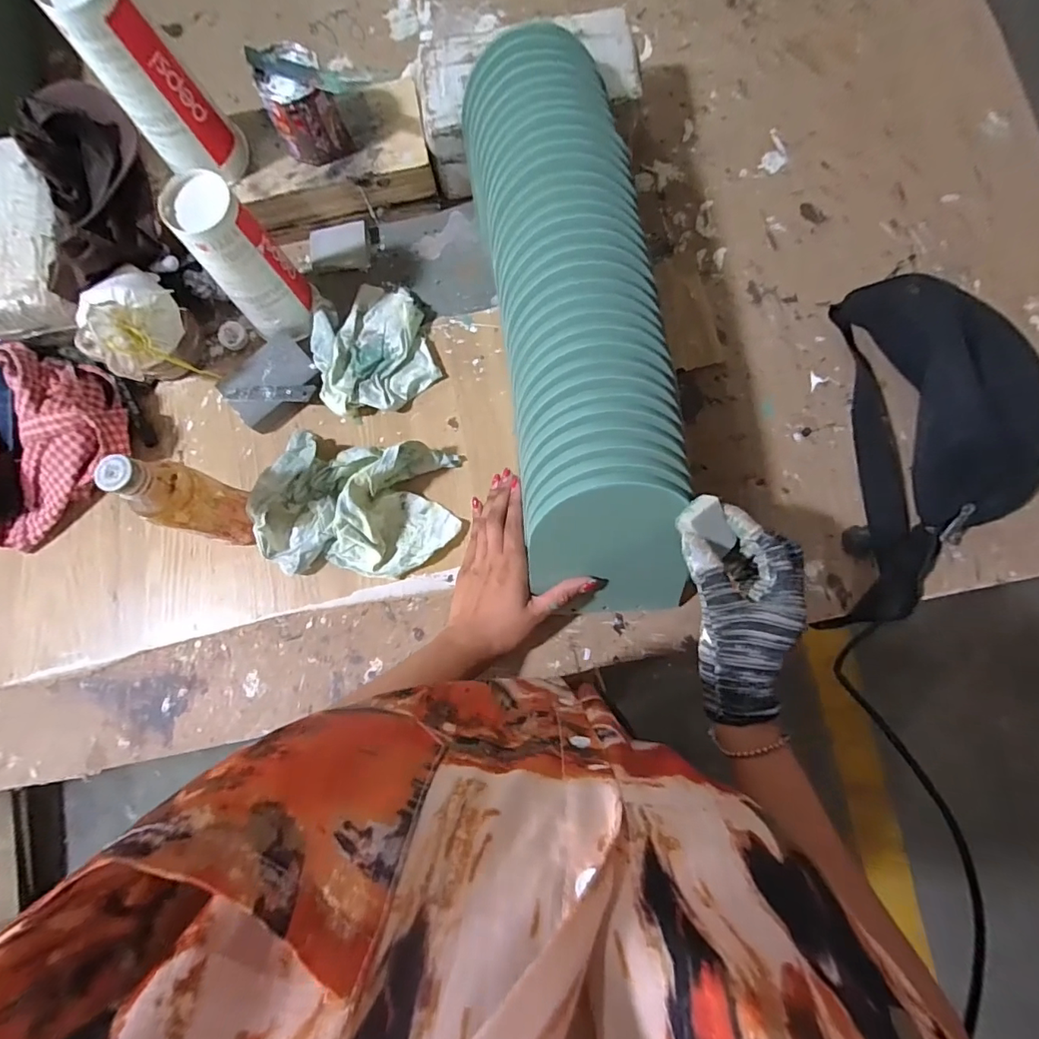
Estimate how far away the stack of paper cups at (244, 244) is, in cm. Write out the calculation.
Opposite edges: (173, 177), (308, 335)
Physical size ≈ 20.9 cm
Size in the image = √((308 − 173)² + (335 − 177)²) = 208 px
Focal length ≈ 510 px
Distance from the camera = focal length × physical size ÷ size in the image = 510 × 20.9 ÷ 208 = 51.2 cm
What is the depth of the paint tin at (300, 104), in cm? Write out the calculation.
Opposite edges: (273, 45), (326, 164)
Physical size ≈ 13.3 cm
Size in the image = √((326 − 273)² + (164 − 45)²) = 130 px
Distance from the camera = focal length × physical size ÷ size in the image = 510 × 13.3 ÷ 130 = 52.2 cm
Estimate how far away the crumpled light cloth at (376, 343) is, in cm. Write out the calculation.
Opposite edges: (312, 359), (435, 359)
Physical size ≈ 13.7 cm
Size in the image = 435 − 312 = 123 px
Distance from the camera = focal length × physical size ÷ size in the image = 510 × 13.7 ÷ 123 = 56.8 cm
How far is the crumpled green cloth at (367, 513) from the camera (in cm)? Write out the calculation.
Opposite edges: (251, 520), (461, 521)
Physical size ≈ 21.6 cm
Size in the image = √((461 − 251)² + (521 − 520)²) = 210 px
Distance from the camera = focal length × physical size ÷ size in the image = 510 × 21.6 ÷ 210 = 52.5 cm
